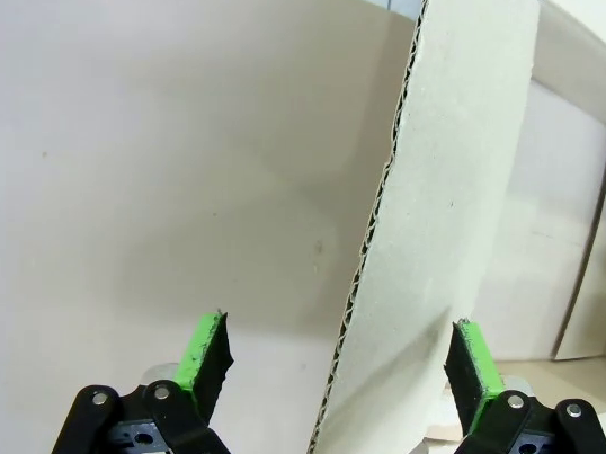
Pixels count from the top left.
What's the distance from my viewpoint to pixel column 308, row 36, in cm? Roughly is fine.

25

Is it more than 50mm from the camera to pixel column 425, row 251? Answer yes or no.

Yes

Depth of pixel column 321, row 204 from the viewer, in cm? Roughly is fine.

27

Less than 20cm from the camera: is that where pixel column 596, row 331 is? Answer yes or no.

No

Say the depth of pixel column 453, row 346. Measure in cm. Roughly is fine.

13

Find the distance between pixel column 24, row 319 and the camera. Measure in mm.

237

